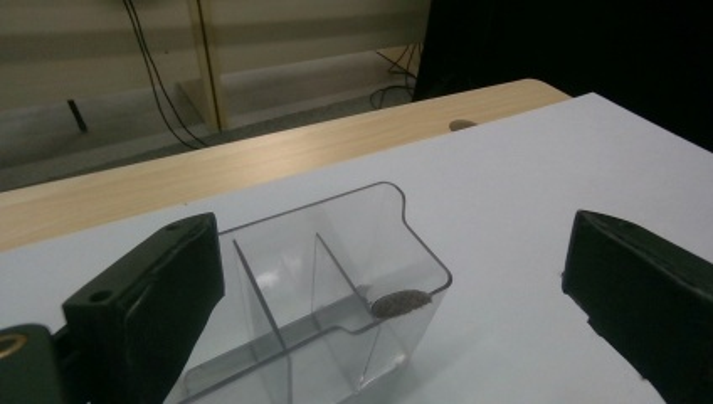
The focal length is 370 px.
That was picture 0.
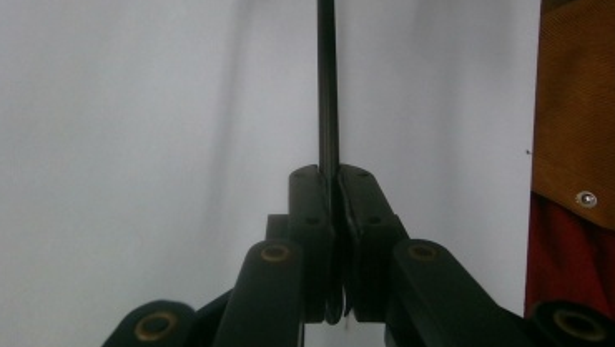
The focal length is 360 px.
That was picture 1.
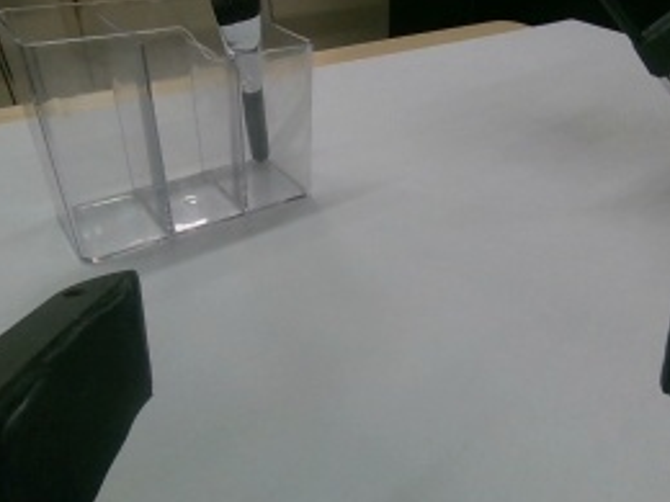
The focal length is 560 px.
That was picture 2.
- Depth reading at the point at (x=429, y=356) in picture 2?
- Roughly 22.3 cm from the viewpoint.
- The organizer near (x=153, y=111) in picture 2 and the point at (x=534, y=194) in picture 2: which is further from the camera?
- Probably the point at (x=534, y=194) in picture 2.
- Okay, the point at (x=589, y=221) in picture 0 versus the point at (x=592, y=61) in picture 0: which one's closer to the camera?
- Pretty sure it's the point at (x=589, y=221) in picture 0.
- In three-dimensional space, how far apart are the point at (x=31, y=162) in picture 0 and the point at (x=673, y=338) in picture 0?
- Straight line: 172.0 cm.
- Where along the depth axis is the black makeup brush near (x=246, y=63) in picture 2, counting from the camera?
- I'd estimate 25.6 cm.
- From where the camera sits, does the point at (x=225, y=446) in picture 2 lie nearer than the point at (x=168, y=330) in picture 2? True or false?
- true
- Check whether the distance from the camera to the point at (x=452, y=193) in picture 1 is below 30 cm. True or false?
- true
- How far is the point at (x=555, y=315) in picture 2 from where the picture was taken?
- 24.5 cm, roughly.
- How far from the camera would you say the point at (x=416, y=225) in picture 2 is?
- About 30.1 cm from the camera.
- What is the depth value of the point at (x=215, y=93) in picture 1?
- Around 16.5 cm.
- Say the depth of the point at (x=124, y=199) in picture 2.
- It's 25.7 cm away.
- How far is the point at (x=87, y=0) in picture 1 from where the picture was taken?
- Approximately 16.9 cm.
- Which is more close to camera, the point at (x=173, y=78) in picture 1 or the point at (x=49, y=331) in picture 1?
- The point at (x=49, y=331) in picture 1.
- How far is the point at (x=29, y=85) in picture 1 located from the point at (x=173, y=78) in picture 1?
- 6.2 cm or so.
